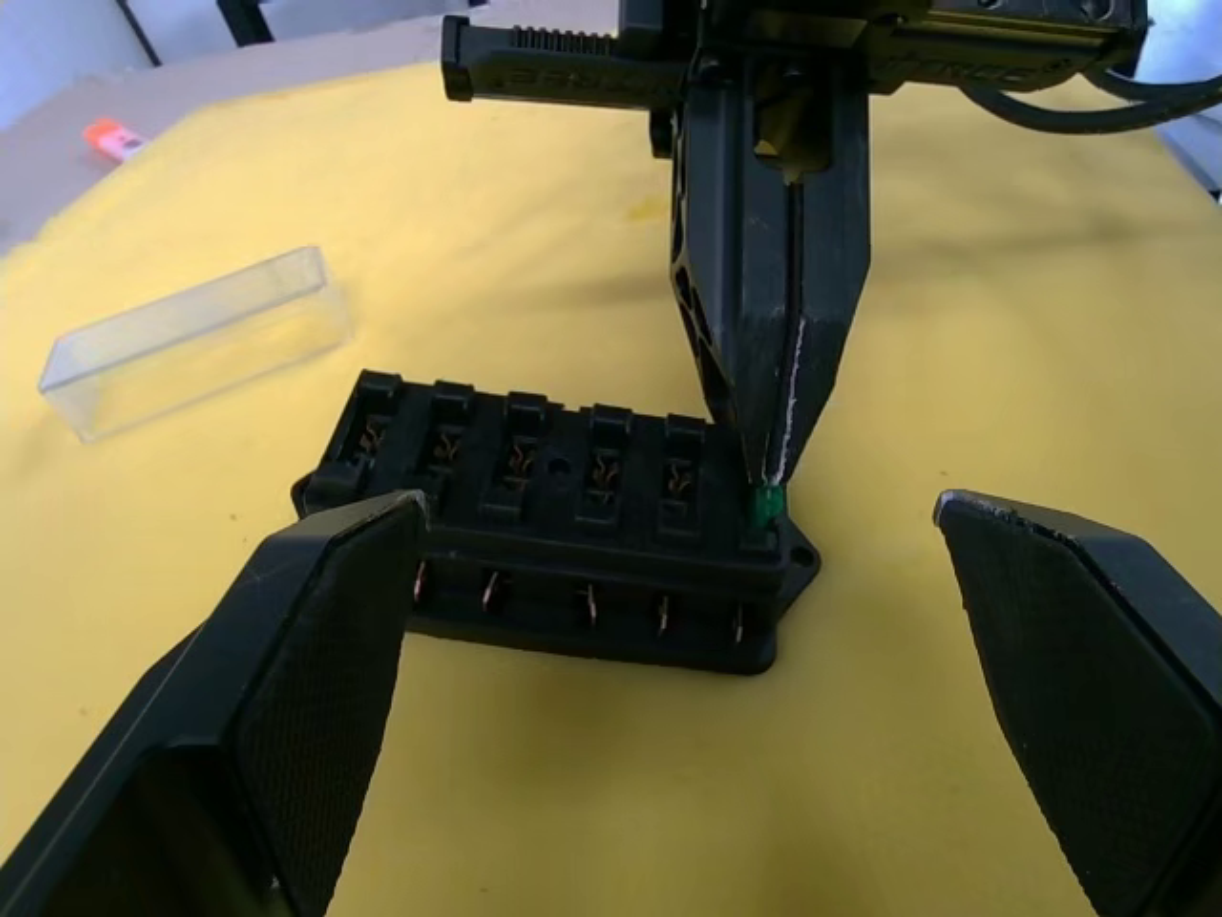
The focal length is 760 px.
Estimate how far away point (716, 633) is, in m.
0.136
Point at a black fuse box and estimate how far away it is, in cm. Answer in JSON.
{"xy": [592, 533], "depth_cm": 13.4}
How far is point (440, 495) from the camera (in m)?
0.140
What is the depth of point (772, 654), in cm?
13.3
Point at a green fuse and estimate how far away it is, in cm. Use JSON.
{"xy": [770, 497], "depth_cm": 13.3}
